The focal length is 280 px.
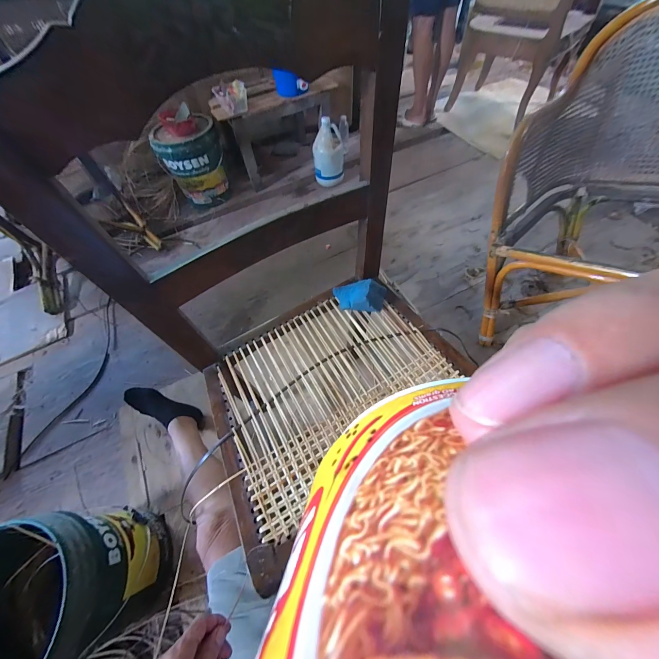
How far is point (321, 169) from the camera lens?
1454 mm

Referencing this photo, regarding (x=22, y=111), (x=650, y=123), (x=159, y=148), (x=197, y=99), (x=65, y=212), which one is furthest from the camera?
(x=197, y=99)

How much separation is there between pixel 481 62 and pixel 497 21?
468mm

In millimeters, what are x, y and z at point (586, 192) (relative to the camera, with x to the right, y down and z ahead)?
(814, -434, 899)

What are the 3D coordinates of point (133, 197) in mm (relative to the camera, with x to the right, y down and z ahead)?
(-963, -650, 1397)

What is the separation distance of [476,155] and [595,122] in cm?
79.3

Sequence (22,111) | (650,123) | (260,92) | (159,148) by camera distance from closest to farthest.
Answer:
(22,111), (650,123), (159,148), (260,92)

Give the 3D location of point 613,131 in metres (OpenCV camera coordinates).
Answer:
(0.810, -0.566, 0.811)

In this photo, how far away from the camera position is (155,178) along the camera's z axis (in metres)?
1.431

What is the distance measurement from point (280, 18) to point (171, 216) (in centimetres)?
137.7

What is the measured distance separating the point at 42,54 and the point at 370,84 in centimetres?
34.2

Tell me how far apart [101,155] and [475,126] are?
2.075m

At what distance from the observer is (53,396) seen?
1.409 metres

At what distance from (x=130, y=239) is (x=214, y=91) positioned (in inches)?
30.19

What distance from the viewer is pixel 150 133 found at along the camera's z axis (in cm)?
126.3

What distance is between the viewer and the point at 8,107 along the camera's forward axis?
0.235 m

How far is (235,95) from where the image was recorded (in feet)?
4.068

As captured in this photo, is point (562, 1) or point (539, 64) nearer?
point (562, 1)

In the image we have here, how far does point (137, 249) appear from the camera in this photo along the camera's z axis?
1380 mm

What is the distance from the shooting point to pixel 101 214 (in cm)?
139.6

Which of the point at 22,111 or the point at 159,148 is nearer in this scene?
the point at 22,111

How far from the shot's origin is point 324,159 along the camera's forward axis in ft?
4.682

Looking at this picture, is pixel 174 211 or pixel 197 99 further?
pixel 197 99
